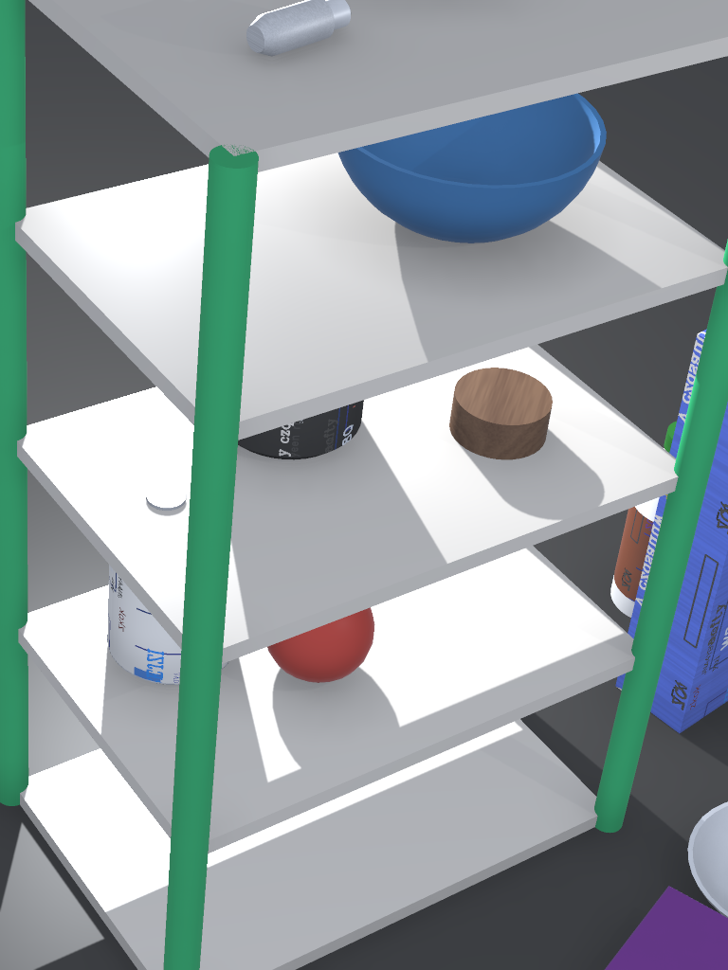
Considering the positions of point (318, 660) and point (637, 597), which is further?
point (637, 597)

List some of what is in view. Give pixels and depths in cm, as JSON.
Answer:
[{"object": "coin", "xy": [166, 496], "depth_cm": 108.6}, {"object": "cylinder", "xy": [500, 413], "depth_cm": 113.6}]

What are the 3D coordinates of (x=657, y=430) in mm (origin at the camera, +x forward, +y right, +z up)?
(1667, 235, 44)

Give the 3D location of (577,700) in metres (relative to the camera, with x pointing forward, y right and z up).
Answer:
(1.409, 0.145, -0.146)

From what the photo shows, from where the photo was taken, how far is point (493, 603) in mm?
1255

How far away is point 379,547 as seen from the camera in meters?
1.07

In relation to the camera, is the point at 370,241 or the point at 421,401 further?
the point at 421,401

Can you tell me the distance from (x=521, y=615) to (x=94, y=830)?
0.951ft

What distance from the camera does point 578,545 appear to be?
154.1cm

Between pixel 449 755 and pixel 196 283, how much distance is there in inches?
17.88

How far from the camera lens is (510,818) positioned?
1302 mm

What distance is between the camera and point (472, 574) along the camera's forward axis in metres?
1.27

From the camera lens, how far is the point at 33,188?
73.70 inches

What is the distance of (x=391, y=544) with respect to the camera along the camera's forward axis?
107.6 cm

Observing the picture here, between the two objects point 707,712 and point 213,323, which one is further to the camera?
point 707,712

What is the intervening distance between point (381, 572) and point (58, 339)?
700 mm

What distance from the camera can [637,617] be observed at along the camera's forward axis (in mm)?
1379

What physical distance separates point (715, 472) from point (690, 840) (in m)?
0.23
